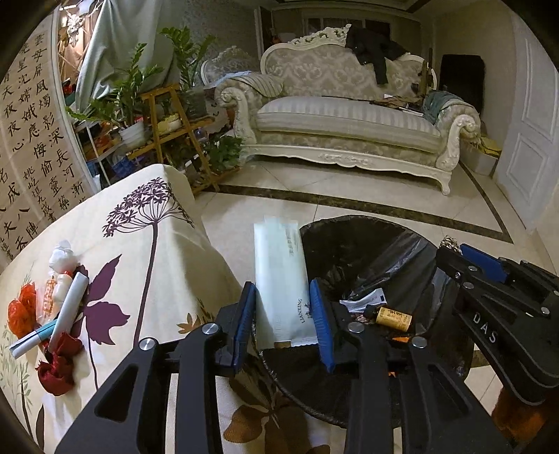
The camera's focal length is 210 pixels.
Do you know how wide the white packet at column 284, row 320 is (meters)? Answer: 0.030 meters
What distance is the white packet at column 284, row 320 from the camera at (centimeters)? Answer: 11.1 centimeters
